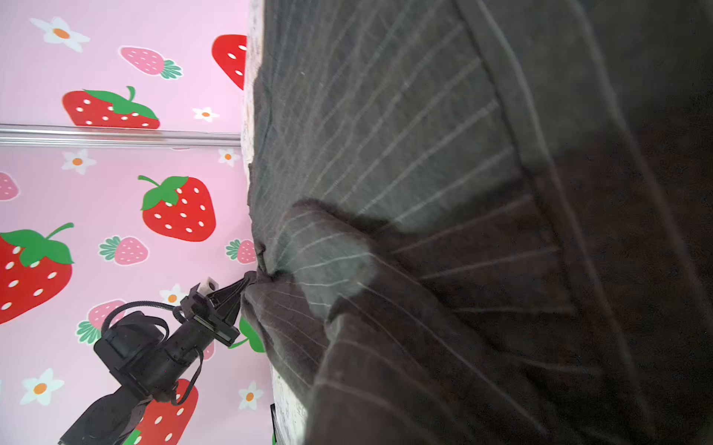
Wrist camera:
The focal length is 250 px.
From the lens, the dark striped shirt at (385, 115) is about 92 mm away.
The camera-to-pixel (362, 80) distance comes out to 101 mm.
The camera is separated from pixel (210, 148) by 761 mm.
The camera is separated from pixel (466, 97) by 64 mm.
